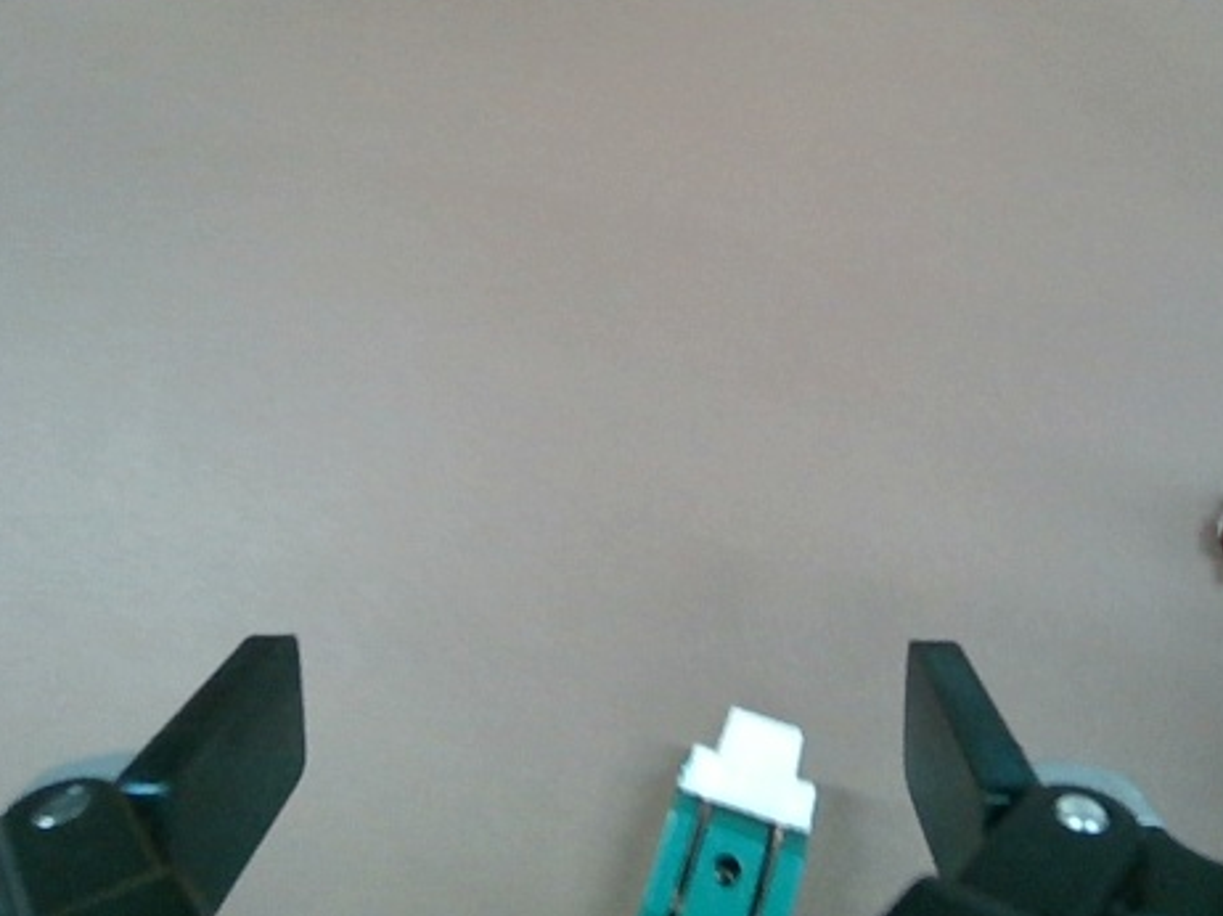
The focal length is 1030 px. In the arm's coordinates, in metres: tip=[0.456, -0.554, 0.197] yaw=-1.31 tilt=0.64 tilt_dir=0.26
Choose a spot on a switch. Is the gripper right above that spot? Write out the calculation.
Switch: pixel (729, 853)
Going straight down, the gripper lands at: (643, 823)
Gap right in the picture ~ 0.026 m
Gap up in the picture ~ -0.013 m
Picture right, in the arm's axes = (cos(yaw), sin(yaw)) = (cos(-1.31), sin(-1.31)) = (0.258, -0.966)
Picture up, in the arm's axes = (-sin(yaw), cos(yaw)) = (0.966, 0.258)
Move = gap right * picture right + gap up * picture up = 0.026 * (0.258, -0.966) + (-0.013) * (0.966, 0.258) = (-0.006, -0.028) m
New position = tip + move = (0.456, -0.554) + (-0.006, -0.028) = (0.450, -0.582) m
Length of the move = sqrt((-0.006)**2 + (-0.028)**2) = 0.029 m
Lined up (within 0.02 m)? 0.029 >= 0.02, so no
